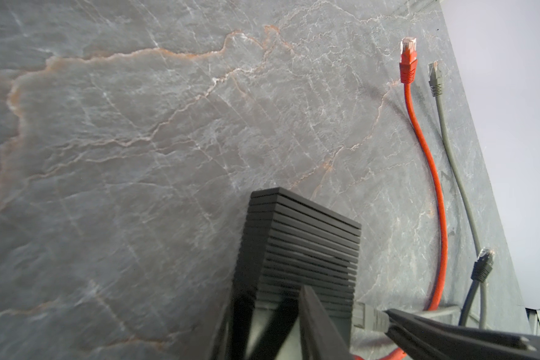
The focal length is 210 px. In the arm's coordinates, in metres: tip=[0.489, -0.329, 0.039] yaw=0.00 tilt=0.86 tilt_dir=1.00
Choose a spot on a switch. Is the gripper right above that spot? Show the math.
Switch: pixel (302, 237)
Going straight down, the gripper lands at: (260, 303)
Offset right in the picture ~ 0.018 m
Offset up in the picture ~ 0.027 m
Picture right, in the arm's axes = (cos(yaw), sin(yaw)) = (cos(0.00), sin(0.00)) = (1.000, 0.000)
Picture up, in the arm's axes = (-sin(yaw), cos(yaw)) = (0.000, 1.000)
Move = offset right * picture right + offset up * picture up = 0.018 * (1.000, 0.000) + 0.027 * (0.000, 1.000) = (0.018, 0.027) m
Goal = tip + move = (0.489, -0.329) + (0.018, 0.027) = (0.507, -0.302) m
Length of the move = sqrt(0.018**2 + 0.027**2) = 0.032 m
Lined up (within 0.02 m)? 0.032 >= 0.02, so no
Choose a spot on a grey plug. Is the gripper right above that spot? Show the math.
Grey plug: pixel (367, 315)
Going straight down, the gripper lands at: (260, 303)
Offset right in the picture ~ 0.076 m
Offset up in the picture ~ -0.018 m
Picture right, in the arm's axes = (cos(yaw), sin(yaw)) = (cos(0.00), sin(0.00)) = (1.000, 0.000)
Picture up, in the arm's axes = (-sin(yaw), cos(yaw)) = (0.000, 1.000)
Move = offset right * picture right + offset up * picture up = 0.076 * (1.000, 0.000) + (-0.018) * (0.000, 1.000) = (0.076, -0.018) m
Goal = tip + move = (0.489, -0.329) + (0.076, -0.018) = (0.565, -0.347) m
Length of the move = sqrt(0.076**2 + (-0.018)**2) = 0.078 m
Lined up (within 0.02 m)? 0.078 >= 0.02, so no
